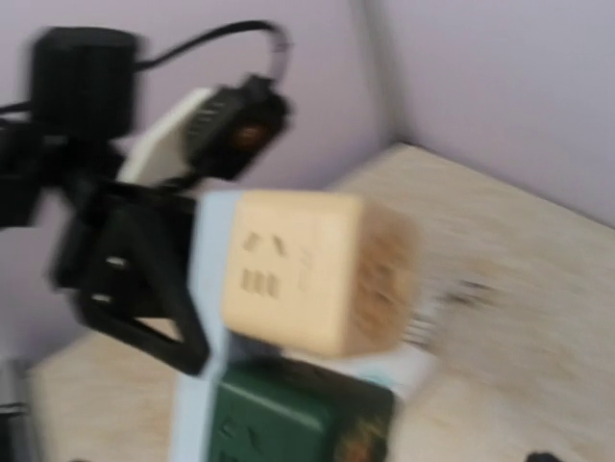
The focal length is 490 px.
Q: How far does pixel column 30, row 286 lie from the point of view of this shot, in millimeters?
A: 634 millimeters
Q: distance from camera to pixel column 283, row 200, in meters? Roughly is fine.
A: 0.17 meters
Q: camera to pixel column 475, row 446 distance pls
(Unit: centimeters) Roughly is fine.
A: 40 centimeters
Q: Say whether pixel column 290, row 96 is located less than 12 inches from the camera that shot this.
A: no
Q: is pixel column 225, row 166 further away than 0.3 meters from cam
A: no
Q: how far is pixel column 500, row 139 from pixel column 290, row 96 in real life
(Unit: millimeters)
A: 316 millimeters
